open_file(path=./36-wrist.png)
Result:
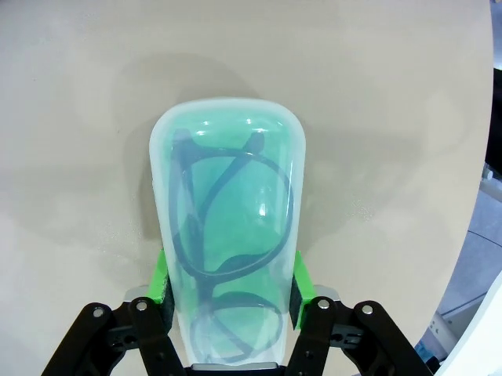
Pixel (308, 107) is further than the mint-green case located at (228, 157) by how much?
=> 28 mm
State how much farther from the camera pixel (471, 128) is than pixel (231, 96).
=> 25 mm
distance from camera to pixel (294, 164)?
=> 106 mm
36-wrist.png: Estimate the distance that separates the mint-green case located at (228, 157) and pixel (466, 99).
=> 160 mm
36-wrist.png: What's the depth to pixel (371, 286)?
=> 186 mm
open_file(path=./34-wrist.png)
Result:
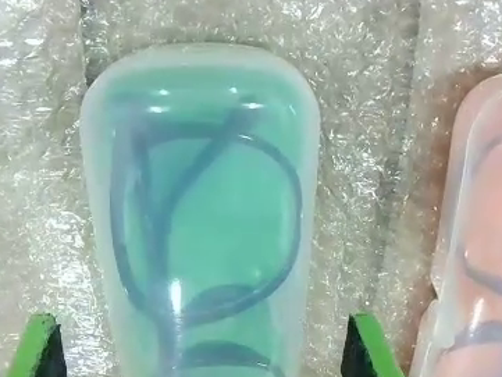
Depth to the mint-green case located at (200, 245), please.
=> 136 mm
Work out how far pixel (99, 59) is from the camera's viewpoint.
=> 131 mm
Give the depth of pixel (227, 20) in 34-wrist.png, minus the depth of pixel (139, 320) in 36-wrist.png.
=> 40 mm
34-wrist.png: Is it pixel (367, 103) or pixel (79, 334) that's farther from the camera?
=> pixel (79, 334)
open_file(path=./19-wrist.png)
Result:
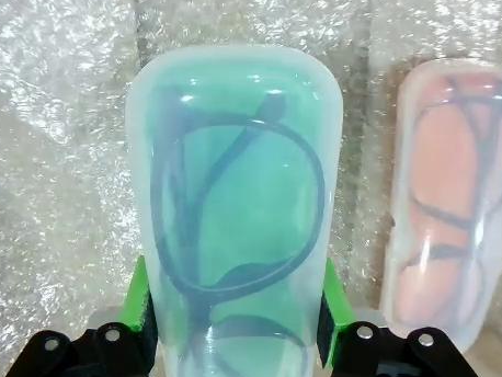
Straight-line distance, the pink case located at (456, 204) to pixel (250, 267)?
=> 101 mm
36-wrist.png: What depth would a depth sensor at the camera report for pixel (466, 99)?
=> 139 mm
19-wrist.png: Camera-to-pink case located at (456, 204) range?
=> 157 mm
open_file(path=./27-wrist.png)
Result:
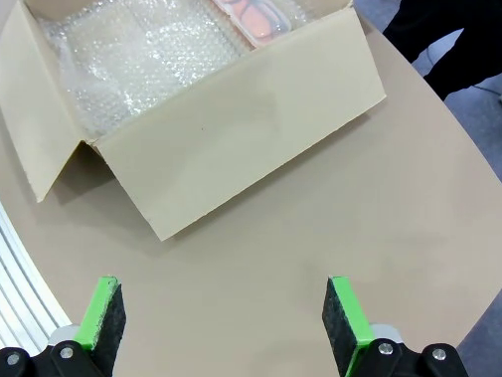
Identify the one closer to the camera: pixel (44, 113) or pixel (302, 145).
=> pixel (44, 113)
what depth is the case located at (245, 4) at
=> 460 mm
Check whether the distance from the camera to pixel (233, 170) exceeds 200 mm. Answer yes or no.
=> yes
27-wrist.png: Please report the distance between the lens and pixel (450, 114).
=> 491 mm
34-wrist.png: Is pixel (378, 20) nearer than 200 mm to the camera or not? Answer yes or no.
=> yes
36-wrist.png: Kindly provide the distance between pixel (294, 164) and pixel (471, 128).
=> 144 mm
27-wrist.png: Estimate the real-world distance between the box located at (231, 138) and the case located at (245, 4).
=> 219 mm
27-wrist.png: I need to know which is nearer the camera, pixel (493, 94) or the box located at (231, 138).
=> the box located at (231, 138)
